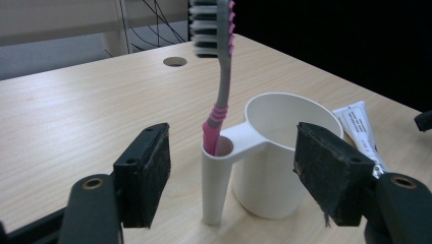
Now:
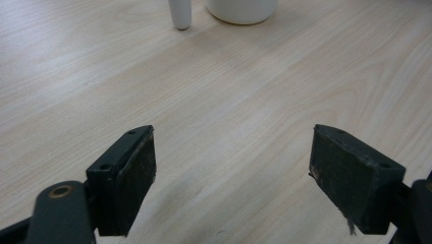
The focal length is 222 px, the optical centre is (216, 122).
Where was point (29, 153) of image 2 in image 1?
out of view
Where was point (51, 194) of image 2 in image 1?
on the gripper
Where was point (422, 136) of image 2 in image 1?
out of view
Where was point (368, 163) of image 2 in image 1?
on the gripper
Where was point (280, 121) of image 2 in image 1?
out of view
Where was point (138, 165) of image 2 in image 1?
on the gripper
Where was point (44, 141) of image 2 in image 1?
out of view
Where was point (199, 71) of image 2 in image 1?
out of view
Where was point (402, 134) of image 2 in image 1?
out of view
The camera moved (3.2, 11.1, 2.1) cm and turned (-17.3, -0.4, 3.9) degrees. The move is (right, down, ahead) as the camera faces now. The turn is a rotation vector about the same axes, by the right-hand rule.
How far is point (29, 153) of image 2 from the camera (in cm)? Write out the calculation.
Match in image 1: out of view, so can't triangulate
Depth by eye ≈ 12.9 cm
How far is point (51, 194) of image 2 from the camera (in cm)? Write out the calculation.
Match in image 1: it moves with the camera, so can't triangulate
Depth by eye ≈ 6.0 cm
